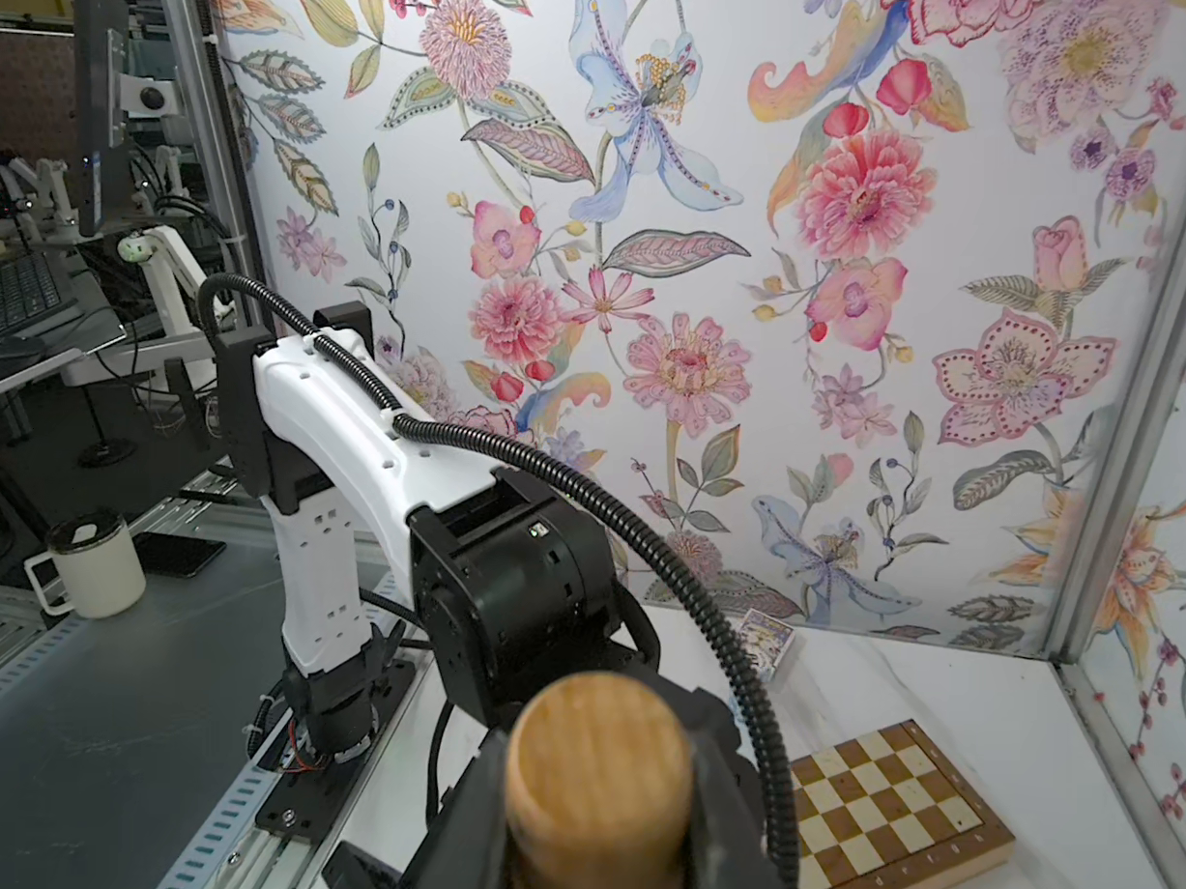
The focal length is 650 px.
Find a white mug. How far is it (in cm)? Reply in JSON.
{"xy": [87, 545], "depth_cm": 76.7}
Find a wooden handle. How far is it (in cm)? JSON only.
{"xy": [596, 787], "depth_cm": 7.2}
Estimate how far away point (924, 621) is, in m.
0.826
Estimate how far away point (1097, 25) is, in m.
0.570
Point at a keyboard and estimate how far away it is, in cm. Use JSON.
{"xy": [16, 300], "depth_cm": 71.9}
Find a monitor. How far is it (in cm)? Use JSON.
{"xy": [101, 14], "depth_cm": 63.6}
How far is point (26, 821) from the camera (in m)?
0.596
